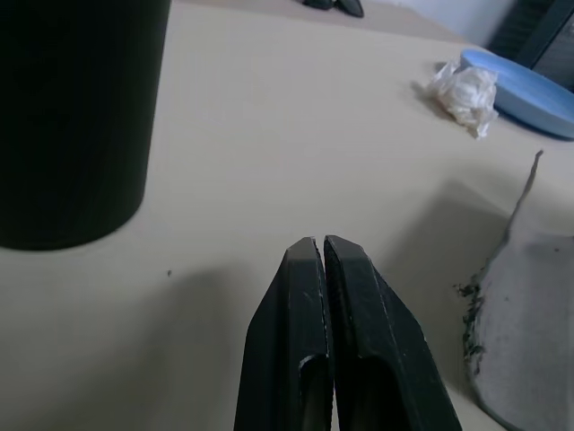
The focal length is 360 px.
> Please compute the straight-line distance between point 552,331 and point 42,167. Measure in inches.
7.9 in.
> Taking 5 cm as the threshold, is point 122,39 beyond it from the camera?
Yes.
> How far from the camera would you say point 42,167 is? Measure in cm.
9.2 cm.
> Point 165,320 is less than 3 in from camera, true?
No.
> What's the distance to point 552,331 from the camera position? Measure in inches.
6.0 in.
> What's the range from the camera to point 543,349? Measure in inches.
5.6 in.
